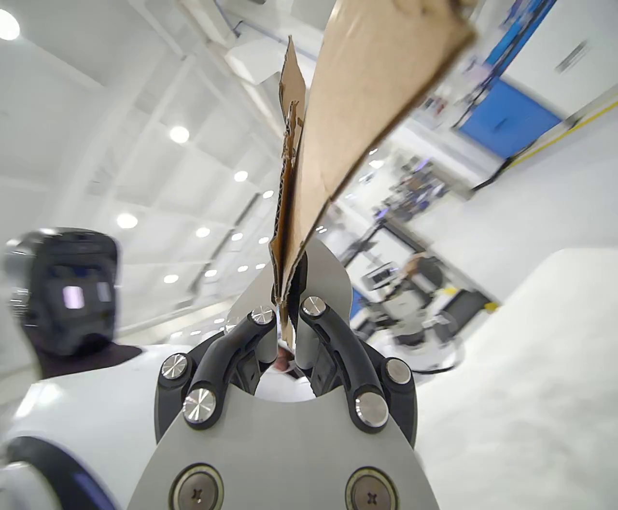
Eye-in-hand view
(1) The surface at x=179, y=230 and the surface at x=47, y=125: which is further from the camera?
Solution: surface at x=179, y=230
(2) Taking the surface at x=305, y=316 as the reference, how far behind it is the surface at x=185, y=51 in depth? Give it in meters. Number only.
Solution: 2.84
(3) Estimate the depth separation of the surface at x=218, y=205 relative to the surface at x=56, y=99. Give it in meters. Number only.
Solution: 2.91
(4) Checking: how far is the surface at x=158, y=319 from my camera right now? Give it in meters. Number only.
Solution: 5.57
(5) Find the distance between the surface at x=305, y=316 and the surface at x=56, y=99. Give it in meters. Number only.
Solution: 3.64
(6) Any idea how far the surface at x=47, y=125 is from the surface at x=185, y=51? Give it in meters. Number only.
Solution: 1.86
